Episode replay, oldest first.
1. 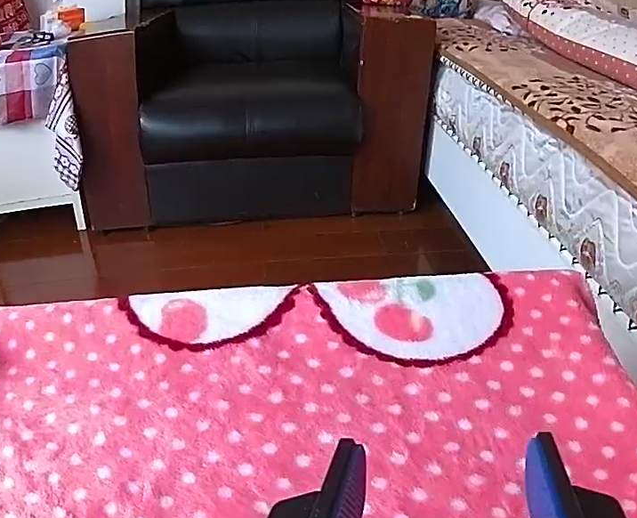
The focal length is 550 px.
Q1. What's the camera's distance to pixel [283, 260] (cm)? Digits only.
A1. 132

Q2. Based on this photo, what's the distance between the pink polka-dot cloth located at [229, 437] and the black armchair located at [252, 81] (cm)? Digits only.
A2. 124

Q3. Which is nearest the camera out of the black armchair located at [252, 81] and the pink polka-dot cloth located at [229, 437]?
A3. pink polka-dot cloth

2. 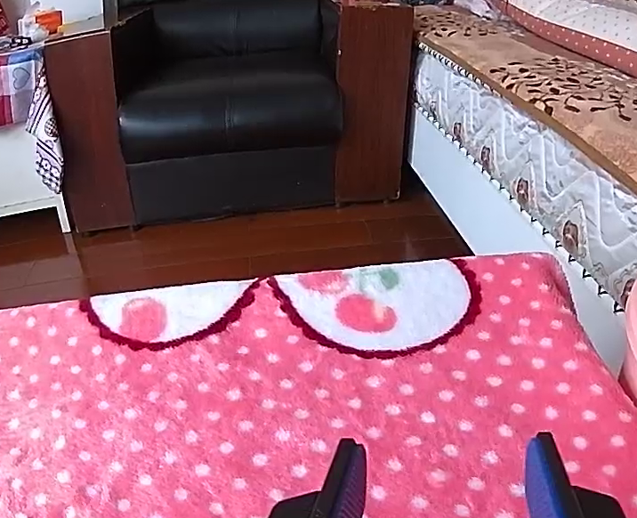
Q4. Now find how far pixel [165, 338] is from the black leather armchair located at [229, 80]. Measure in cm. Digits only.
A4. 114

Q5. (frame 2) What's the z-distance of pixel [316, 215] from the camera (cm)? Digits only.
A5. 144

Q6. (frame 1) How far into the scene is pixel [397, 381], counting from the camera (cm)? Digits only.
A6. 29

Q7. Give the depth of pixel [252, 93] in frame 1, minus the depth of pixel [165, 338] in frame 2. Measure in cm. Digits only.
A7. 101

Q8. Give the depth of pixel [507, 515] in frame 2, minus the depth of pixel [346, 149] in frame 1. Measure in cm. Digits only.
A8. -115

